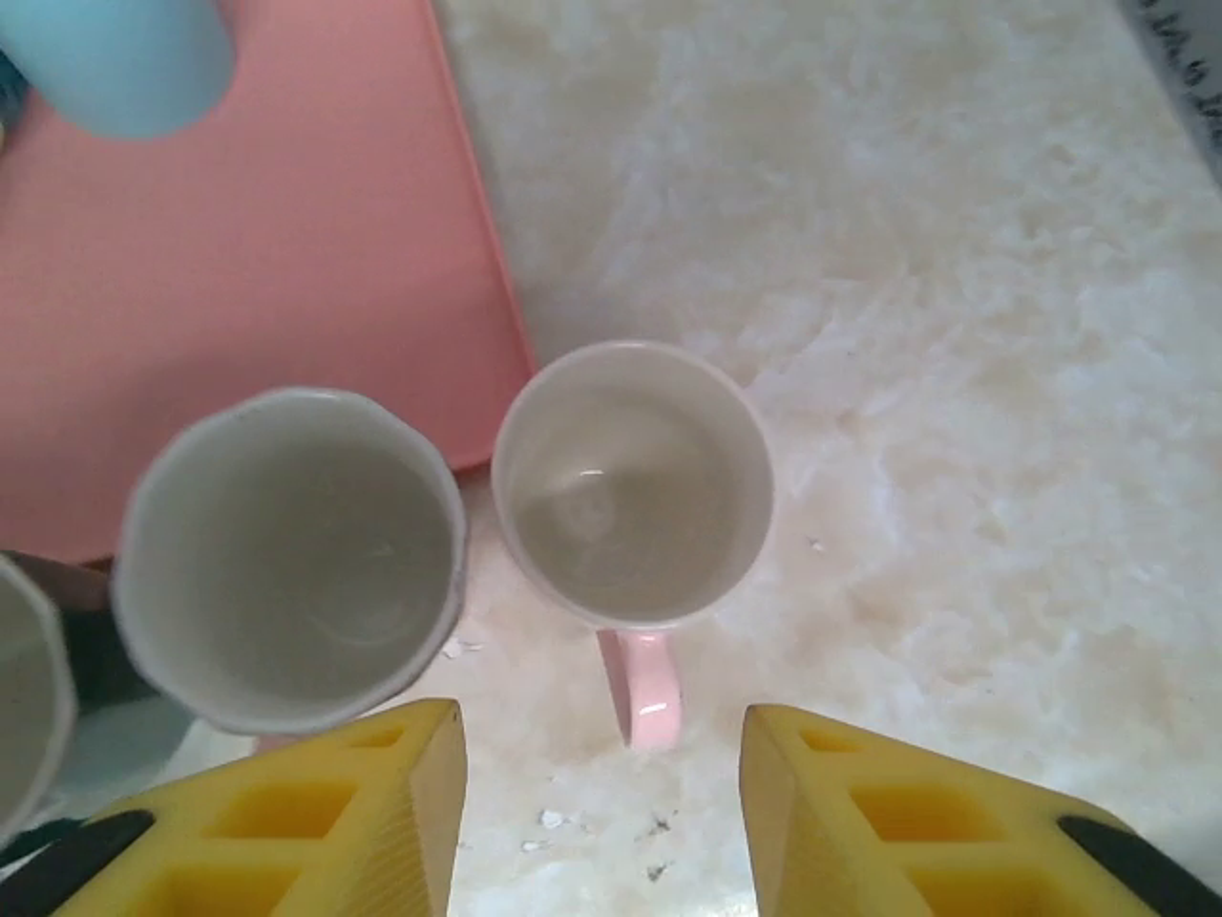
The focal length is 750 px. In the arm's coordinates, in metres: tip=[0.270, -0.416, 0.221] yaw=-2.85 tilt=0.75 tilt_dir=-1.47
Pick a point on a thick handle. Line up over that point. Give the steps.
Thick handle: pixel (642, 677)
Spot straight below the gripper: (511, 697)
Offset right in the picture ≈ 0.030 m
Offset up in the picture ≈ 0.008 m
Picture right, in the arm's axes = (cos(yaw), sin(yaw)) = (cos(-2.85), sin(-2.85)) = (-0.958, -0.287)
Picture up, in the arm's axes = (-sin(yaw), cos(yaw)) = (0.287, -0.958)
Move = offset right × picture right + offset up × picture up = 0.030 × (-0.958, -0.287) + 0.008 × (0.287, -0.958) = (-0.026, -0.016) m
New position = tip + move = (0.270, -0.416) + (-0.026, -0.016) = (0.244, -0.432) m
Length of the move = √((-0.026)² + (-0.016)²) = 0.031 m
Lined up to begin with (within 0.02 m)? 0.031 ≥ 0.02, so no
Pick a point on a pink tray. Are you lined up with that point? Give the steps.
Pink tray: pixel (302, 239)
Spot straight below the gripper: (511, 697)
Offset right in the picture ≈ -0.096 m
Offset up in the picture ≈ 0.183 m
Picture right, in the arm's axes = (cos(yaw), sin(yaw)) = (cos(-2.85), sin(-2.85)) = (-0.958, -0.287)
Picture up, in the arm's axes = (-sin(yaw), cos(yaw)) = (0.287, -0.958)
Move = offset right × picture right + offset up × picture up = -0.096 × (-0.958, -0.287) + 0.183 × (0.287, -0.958) = (0.144, -0.148) m
New position = tip + move = (0.270, -0.416) + (0.144, -0.148) = (0.414, -0.564) m
Length of the move = √(0.144² + (-0.148)²) = 0.206 m
Lined up (within 0.02 m)? 0.206 ≥ 0.02, so no
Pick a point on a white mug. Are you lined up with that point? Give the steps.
White mug: pixel (291, 572)
Spot straight below the gripper: (511, 697)
Offset right in the picture ≈ -0.079 m
Offset up in the picture ≈ 0.040 m
Picture right, in the arm's axes = (cos(yaw), sin(yaw)) = (cos(-2.85), sin(-2.85)) = (-0.958, -0.287)
Picture up, in the arm's axes = (-sin(yaw), cos(yaw)) = (0.287, -0.958)
Move = offset right × picture right + offset up × picture up = -0.079 × (-0.958, -0.287) + 0.040 × (0.287, -0.958) = (0.087, -0.016) m
New position = tip + move = (0.270, -0.416) + (0.087, -0.016) = (0.357, -0.432) m
Length of the move = √(0.087² + (-0.016)²) = 0.088 m
Lined up (within 0.02 m)? 0.088 ≥ 0.02, so no
